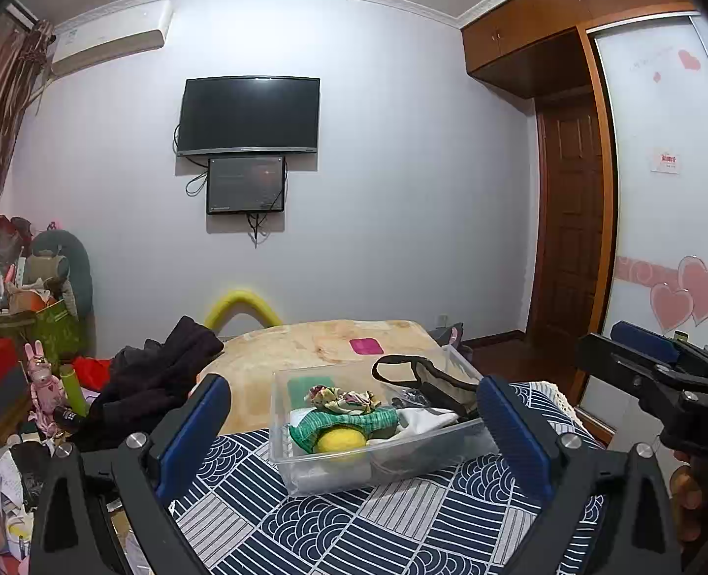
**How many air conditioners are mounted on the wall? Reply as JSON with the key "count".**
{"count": 1}

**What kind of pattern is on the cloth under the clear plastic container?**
Navy and white geometric pattern

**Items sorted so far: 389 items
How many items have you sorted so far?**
I have sorted 389 items so far.

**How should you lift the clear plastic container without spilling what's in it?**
Grip it firmly and keep it level

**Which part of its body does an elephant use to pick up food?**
An elephant picks up food with its trunk.

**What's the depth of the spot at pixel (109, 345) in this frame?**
about 1308 millimetres

